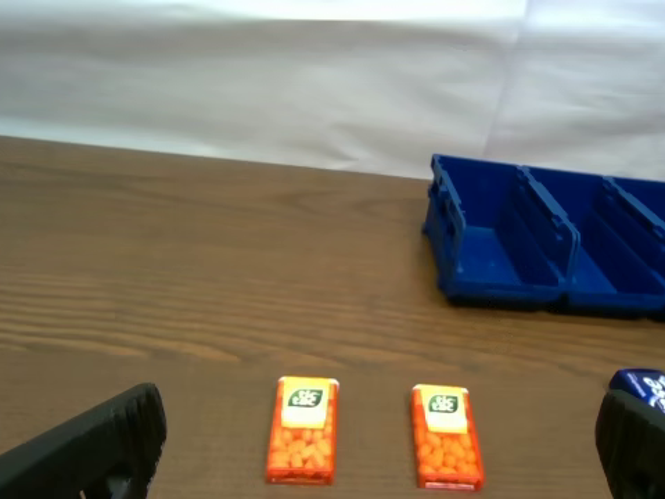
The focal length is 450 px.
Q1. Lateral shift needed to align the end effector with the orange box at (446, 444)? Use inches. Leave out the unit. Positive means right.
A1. 1.5

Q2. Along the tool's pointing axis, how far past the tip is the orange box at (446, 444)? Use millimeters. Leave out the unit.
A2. 118

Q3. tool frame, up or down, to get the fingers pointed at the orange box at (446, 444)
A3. down

